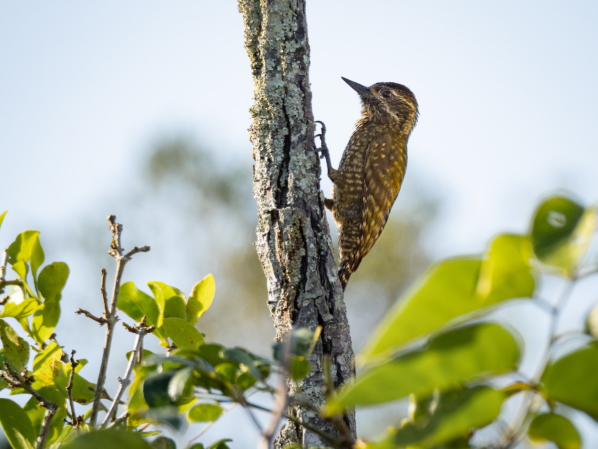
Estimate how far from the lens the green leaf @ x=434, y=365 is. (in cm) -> Close to 43.7 cm.
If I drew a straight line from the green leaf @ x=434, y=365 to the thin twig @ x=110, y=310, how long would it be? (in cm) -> Around 22.9 cm, point to point.
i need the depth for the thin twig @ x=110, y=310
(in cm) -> Roughly 57.5 cm from the viewpoint.
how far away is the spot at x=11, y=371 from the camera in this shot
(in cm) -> Around 56.5 cm.
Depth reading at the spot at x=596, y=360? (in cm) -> About 43.7 cm from the camera.
